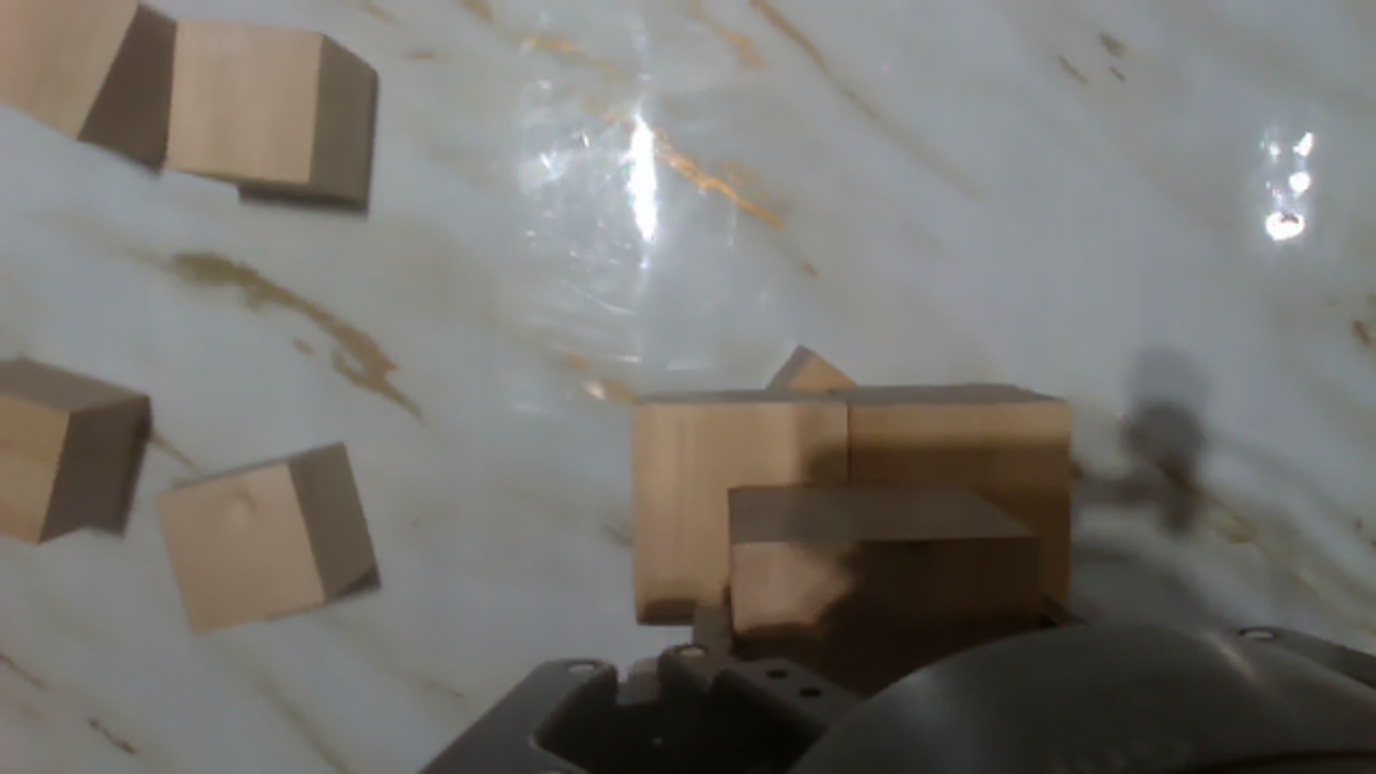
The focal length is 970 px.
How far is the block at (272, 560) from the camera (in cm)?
33.0
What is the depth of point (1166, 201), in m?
0.365
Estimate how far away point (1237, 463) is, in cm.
37.2
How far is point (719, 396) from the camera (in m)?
0.296
